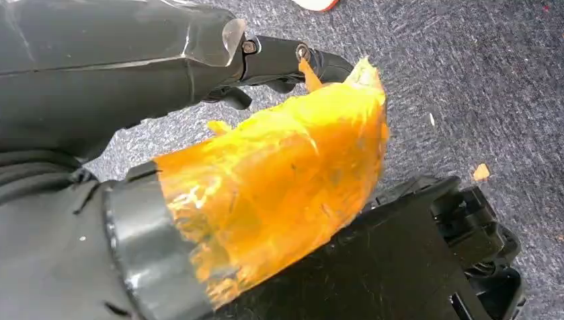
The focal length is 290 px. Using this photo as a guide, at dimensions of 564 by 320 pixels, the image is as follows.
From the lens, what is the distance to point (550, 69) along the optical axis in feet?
1.551

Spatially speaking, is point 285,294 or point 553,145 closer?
point 285,294

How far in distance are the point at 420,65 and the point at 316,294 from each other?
57.8 centimetres

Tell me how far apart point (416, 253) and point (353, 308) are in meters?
0.051

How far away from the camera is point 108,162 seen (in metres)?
1.115

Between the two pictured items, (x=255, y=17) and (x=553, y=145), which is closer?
(x=553, y=145)

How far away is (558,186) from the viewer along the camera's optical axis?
468 millimetres

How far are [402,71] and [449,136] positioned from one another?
15.8cm

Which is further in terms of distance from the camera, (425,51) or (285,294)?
(425,51)

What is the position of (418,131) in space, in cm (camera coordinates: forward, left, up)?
(57.0, -26.6, 5.6)

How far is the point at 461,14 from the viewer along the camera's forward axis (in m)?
0.536

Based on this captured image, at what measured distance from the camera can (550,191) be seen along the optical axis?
473 mm

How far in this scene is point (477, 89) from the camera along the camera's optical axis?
1.707 ft

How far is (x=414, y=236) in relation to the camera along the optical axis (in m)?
0.148

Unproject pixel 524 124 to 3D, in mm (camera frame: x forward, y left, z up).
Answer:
(488, -407, 60)

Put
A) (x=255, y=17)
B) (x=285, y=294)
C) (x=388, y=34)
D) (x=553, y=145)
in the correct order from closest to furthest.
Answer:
(x=285, y=294) → (x=553, y=145) → (x=388, y=34) → (x=255, y=17)

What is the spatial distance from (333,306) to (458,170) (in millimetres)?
527

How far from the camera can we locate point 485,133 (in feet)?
1.689

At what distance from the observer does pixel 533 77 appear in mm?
482

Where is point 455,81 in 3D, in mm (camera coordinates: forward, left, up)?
(538, -321, 146)

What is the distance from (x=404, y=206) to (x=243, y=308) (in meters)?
0.102

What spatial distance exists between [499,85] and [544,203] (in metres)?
0.209

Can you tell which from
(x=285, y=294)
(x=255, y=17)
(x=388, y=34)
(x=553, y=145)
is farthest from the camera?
(x=255, y=17)
